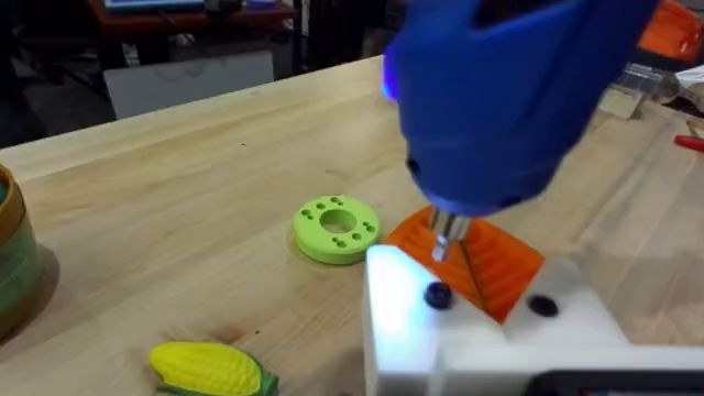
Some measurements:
Find the real distance, not the image one, between the yellow-green vegetable at x=209, y=369 and the white holder block at x=397, y=329.
Answer: approximately 8.2in
Distance to the yellow-green vegetable at x=209, y=369 exceeds distance to the dark screw at x=437, y=296 by how much?
Answer: approximately 6.0in
Need depth of the blue screwdriver at x=506, y=99 from the camera.
Answer: approximately 2.8in
depth from camera for the white holder block at x=397, y=329
Answer: approximately 4.1in
In this picture, how far from the camera is the point at x=352, y=152?
Answer: approximately 22.0in
